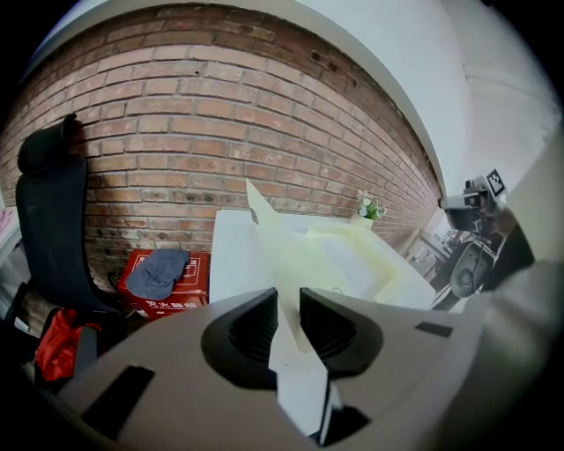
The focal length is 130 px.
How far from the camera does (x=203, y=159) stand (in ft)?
1.190

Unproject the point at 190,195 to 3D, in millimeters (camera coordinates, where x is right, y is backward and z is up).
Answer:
(-334, -406, 106)

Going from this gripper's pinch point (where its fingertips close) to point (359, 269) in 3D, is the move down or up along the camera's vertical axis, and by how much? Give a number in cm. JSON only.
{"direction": "down", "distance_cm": 9.4}

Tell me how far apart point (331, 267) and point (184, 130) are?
606 millimetres

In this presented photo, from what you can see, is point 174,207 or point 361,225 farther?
point 361,225

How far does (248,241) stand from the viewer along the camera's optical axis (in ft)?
1.225

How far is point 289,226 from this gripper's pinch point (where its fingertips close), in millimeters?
399

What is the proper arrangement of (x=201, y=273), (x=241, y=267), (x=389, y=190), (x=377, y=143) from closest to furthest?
(x=241, y=267), (x=201, y=273), (x=377, y=143), (x=389, y=190)

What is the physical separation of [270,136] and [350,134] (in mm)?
354

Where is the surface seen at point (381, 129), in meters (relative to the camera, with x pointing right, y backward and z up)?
(0.488, -0.506, 0.488)

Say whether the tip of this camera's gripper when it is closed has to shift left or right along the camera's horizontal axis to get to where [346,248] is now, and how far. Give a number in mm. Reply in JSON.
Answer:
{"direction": "right", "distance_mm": 226}

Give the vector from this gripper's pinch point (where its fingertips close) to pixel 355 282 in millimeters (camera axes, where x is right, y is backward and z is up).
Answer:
(193, -230, -112)

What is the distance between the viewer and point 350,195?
26.70 inches

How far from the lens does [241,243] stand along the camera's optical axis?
1.176ft

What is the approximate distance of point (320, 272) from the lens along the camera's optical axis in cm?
34.3

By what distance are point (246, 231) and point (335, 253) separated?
306mm

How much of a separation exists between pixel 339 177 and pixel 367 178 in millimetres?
218

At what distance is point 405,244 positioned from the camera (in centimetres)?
179.4

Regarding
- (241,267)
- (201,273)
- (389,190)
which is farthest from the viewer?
(389,190)

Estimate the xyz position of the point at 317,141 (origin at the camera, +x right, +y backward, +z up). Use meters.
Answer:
(0.124, -0.458, 0.324)

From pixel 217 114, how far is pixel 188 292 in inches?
22.91

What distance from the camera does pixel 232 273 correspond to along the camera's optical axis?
271 millimetres

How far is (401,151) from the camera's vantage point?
0.634 meters

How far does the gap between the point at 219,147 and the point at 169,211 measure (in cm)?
30.0

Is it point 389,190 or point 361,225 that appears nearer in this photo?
point 361,225

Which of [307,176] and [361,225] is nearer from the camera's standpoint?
[307,176]

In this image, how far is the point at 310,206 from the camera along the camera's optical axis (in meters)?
0.625
